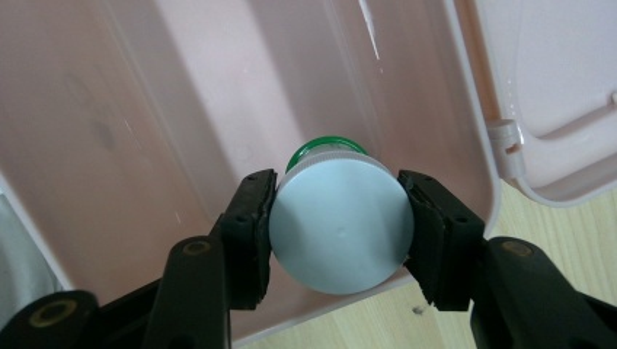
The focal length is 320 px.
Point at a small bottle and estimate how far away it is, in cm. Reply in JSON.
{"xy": [341, 214], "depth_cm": 7.9}
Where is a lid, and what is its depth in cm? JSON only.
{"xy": [543, 44], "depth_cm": 13.6}
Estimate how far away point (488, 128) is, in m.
0.109
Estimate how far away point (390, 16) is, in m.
0.214
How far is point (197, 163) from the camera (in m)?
0.228
